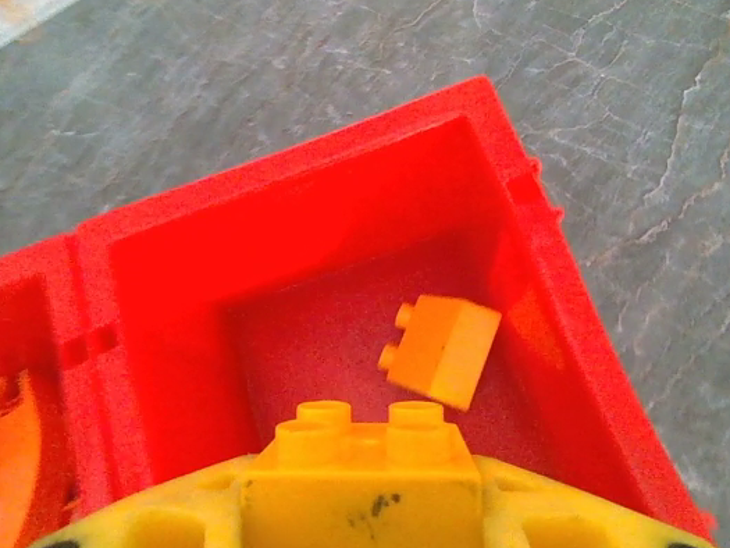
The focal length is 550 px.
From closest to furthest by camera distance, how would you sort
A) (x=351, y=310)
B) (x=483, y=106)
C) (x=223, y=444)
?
(x=483, y=106), (x=223, y=444), (x=351, y=310)

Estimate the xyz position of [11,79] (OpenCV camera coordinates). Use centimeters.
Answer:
(-17.8, -9.8, 27.5)

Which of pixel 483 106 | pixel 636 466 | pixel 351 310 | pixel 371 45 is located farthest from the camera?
pixel 371 45

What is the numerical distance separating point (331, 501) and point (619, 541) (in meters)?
0.035

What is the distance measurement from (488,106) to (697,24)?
5.87 inches

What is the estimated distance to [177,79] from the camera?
257 mm

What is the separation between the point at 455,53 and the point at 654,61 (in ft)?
0.268

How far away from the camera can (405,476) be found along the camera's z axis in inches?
2.68

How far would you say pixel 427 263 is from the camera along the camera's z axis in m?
0.209

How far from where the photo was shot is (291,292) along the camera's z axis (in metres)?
0.214

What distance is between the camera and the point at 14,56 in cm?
28.0

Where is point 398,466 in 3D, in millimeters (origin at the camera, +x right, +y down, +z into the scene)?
(4, 25, 71)

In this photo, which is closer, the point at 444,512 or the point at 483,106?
the point at 444,512

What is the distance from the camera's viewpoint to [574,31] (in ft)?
0.760

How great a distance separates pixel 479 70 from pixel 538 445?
6.09 inches

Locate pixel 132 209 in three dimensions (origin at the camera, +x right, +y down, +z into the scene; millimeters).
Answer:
(-63, -17, 147)

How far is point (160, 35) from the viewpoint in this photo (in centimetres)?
26.7

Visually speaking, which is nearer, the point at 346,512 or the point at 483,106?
the point at 346,512

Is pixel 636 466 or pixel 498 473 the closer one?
pixel 498 473

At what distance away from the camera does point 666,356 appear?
7.45 inches

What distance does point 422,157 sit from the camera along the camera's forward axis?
0.152 metres

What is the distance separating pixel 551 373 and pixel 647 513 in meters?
0.043

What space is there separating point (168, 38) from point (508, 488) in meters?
0.264
